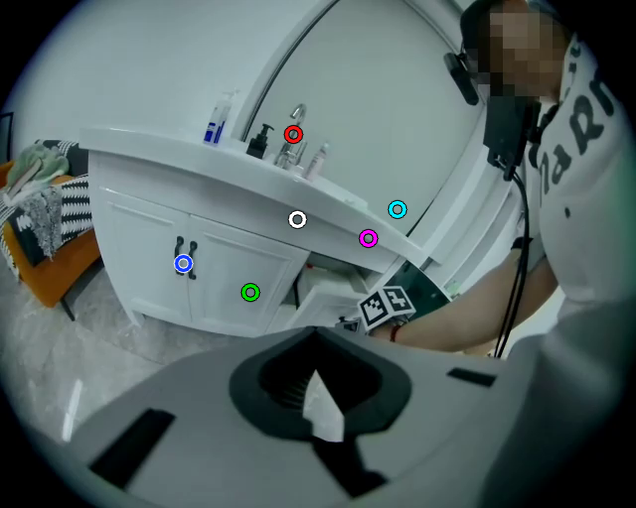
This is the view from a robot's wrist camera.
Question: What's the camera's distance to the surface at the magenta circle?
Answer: Approximately 346 mm

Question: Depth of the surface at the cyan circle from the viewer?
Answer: Approximately 1138 mm

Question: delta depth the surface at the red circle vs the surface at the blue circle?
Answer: Approximately 202 mm

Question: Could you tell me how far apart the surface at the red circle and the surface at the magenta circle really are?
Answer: Approximately 528 mm

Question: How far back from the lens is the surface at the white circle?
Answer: Approximately 318 mm

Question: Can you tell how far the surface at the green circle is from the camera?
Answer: Approximately 413 mm

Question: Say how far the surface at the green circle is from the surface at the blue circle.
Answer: Approximately 201 mm

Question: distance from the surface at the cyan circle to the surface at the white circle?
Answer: Approximately 1130 mm

